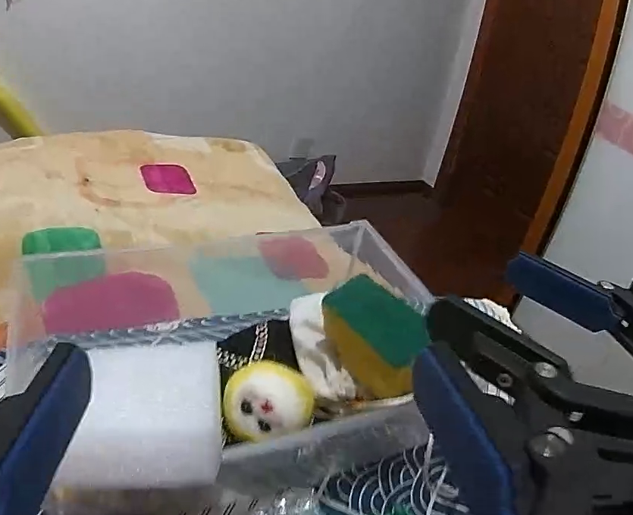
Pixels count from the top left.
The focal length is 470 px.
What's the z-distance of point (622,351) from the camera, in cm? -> 76.4 centimeters
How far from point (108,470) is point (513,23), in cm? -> 226.8 centimeters
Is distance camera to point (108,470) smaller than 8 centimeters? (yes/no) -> No
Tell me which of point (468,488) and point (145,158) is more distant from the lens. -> Point (145,158)
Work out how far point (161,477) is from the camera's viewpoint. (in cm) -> 15.3 centimeters
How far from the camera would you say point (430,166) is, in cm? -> 244.2 centimeters
